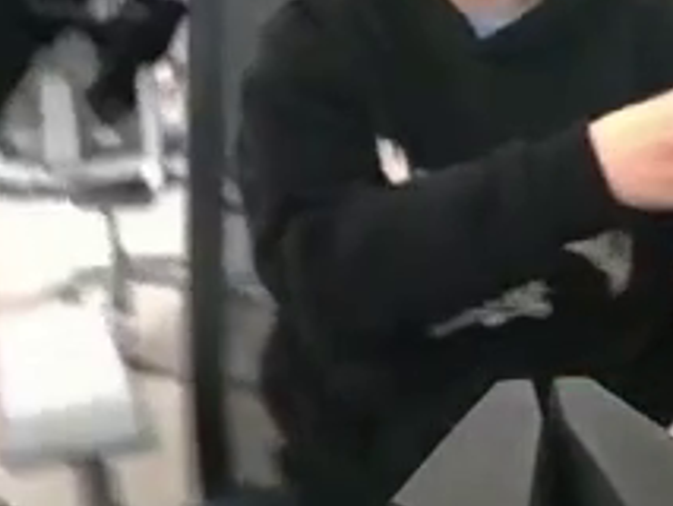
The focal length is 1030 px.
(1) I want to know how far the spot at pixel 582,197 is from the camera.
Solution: About 56.6 centimetres.
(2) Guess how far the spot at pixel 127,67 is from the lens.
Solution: About 72.4 centimetres.
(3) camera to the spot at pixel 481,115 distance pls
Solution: About 71.4 centimetres.
